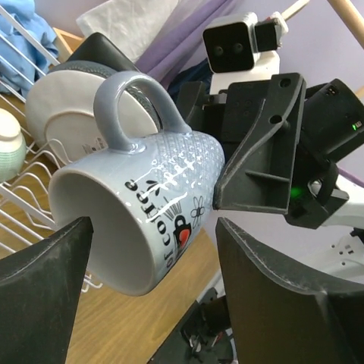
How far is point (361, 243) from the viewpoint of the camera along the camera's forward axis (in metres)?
0.49

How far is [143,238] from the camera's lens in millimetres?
110

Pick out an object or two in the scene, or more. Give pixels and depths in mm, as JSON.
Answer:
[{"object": "pale plate", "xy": [65, 113], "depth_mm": 394}, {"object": "grey-blue mug", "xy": [148, 204], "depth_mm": 114}]

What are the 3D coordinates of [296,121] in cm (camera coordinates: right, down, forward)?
(8.1, -4.3, 21.5)

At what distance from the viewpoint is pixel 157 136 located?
0.15 metres

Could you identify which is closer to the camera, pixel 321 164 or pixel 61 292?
pixel 61 292

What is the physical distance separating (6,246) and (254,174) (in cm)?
33.2

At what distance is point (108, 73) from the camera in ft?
1.36

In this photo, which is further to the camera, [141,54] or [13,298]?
[141,54]

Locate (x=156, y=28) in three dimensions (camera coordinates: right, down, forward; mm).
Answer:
(-48, -289, 560)

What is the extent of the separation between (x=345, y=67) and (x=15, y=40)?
73.0 cm

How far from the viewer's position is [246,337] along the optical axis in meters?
0.10

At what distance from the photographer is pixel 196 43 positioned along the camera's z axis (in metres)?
0.62

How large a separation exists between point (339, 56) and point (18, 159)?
75.6 centimetres

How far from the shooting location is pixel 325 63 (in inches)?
29.84

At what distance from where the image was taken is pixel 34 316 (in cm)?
8.3

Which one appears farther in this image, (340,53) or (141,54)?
(340,53)

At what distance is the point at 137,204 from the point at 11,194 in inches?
8.81
